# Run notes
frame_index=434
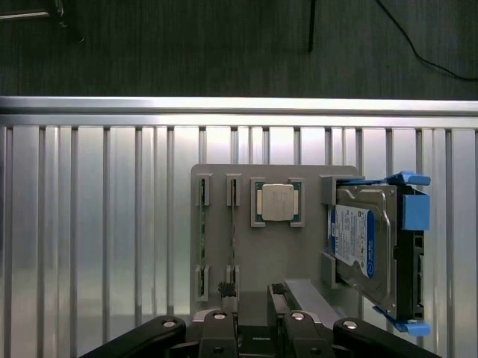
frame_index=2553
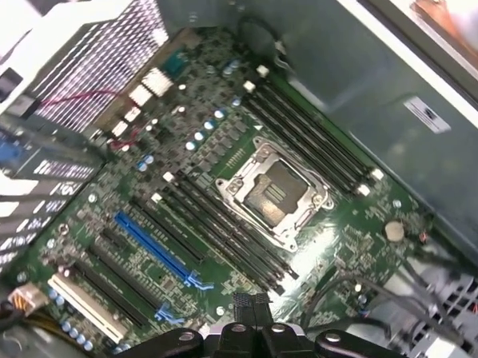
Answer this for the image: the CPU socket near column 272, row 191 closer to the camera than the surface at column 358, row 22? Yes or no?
No
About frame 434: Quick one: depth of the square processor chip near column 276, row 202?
It's roughly 34.9cm from the lens.
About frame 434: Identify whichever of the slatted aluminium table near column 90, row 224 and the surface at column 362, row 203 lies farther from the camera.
The slatted aluminium table near column 90, row 224, by depth.
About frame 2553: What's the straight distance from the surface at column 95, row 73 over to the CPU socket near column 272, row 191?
It's about 18.3cm.
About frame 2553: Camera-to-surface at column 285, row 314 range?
30.4cm.
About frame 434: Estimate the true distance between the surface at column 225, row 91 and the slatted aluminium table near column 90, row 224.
My estimate is 96.4cm.
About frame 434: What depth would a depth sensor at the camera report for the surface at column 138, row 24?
The camera is 121.2cm from the surface at column 138, row 24.
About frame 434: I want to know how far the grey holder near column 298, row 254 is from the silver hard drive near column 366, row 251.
11.3cm or so.
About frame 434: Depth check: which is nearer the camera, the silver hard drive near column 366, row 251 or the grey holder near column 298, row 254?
The silver hard drive, I think.
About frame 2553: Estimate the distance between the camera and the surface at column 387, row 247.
Around 31.6cm.
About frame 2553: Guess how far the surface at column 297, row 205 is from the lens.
Somewhere near 30.9cm.
